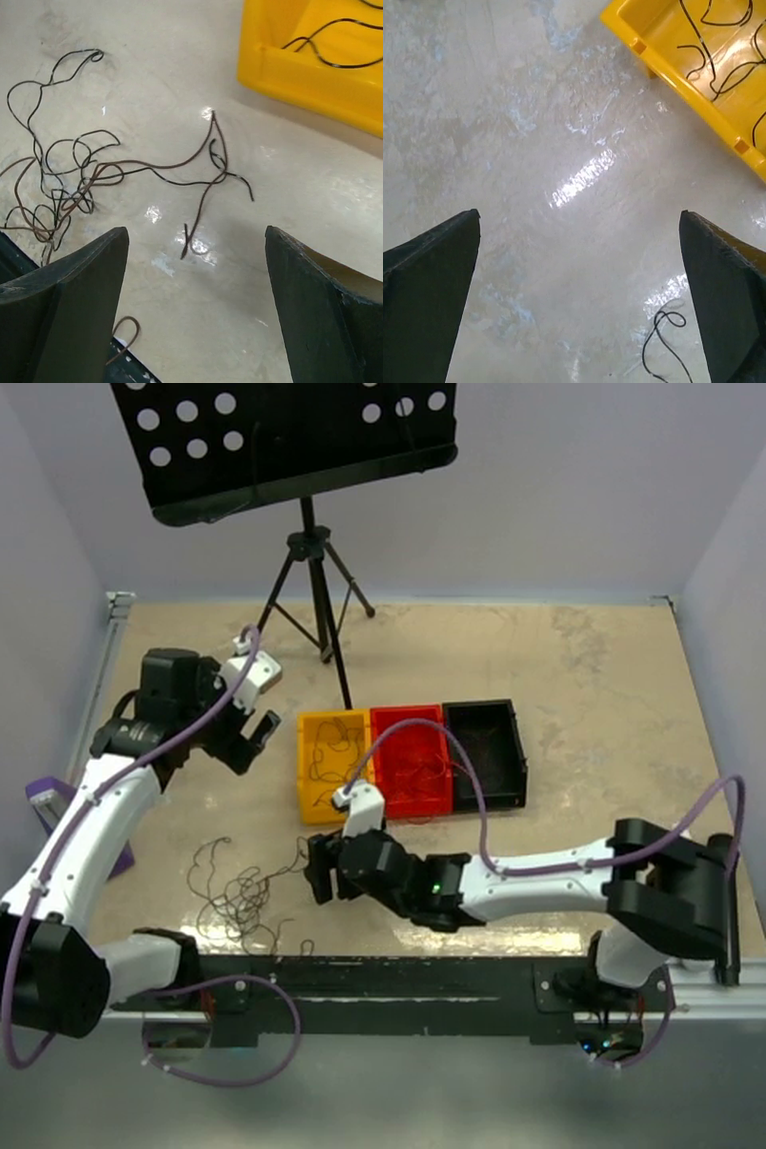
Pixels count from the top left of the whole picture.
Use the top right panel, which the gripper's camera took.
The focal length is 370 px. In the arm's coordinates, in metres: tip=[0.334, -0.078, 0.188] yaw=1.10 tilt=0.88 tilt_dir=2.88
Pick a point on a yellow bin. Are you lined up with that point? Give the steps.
Yellow bin: at (670, 3)
Where the gripper would land if it went straight down: (635, 188)
Gap right in the picture ≈ 0.029 m
Gap up in the picture ≈ 0.150 m
Picture right, in the arm's axes = (cos(yaw), sin(yaw)) = (cos(1.10), sin(1.10)) = (0.454, 0.891)
Picture up, in the arm's axes = (-sin(yaw), cos(yaw)) = (-0.891, 0.454)
Move = gap right · picture right + gap up · picture up = 0.029 · (0.454, 0.891) + 0.150 · (-0.891, 0.454) = (-0.120, 0.094) m
Goal = tip + move = (0.334, -0.078) + (-0.120, 0.094) = (0.214, 0.016) m
Length of the move = √((-0.120)² + 0.094²) = 0.152 m
Lined up (within 0.02 m)? 0.152 ≥ 0.02, so no
